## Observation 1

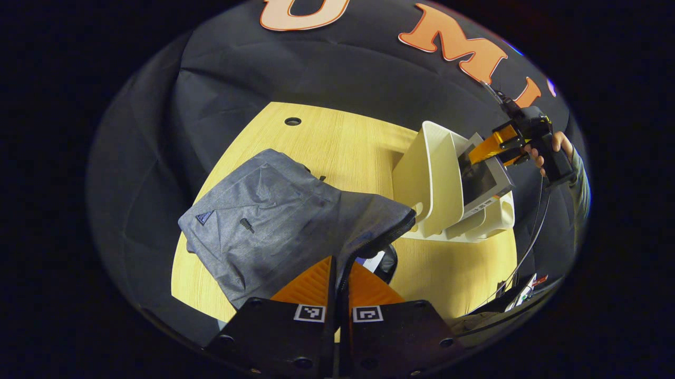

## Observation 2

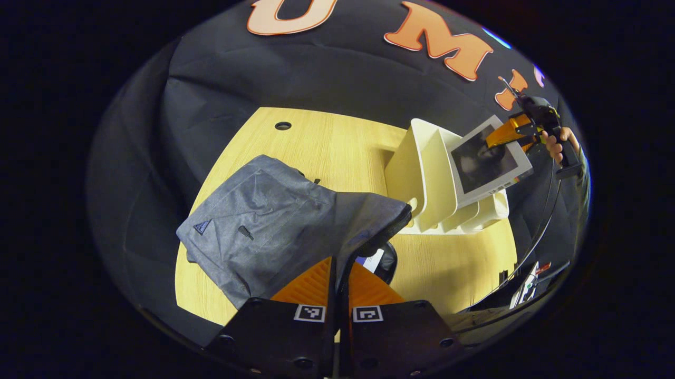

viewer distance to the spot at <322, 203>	0.17 m
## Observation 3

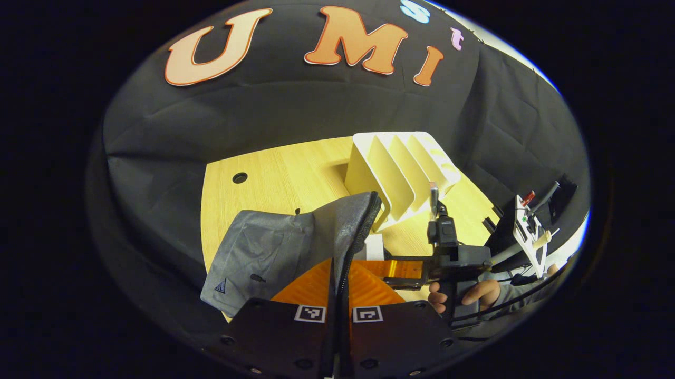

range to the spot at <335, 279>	0.10 m
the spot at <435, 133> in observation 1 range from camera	0.16 m
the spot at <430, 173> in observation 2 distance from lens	0.18 m
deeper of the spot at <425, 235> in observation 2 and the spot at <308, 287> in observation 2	The spot at <425, 235> in observation 2
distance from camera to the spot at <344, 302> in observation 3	0.07 m
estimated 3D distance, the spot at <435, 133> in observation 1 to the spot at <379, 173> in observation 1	0.09 m
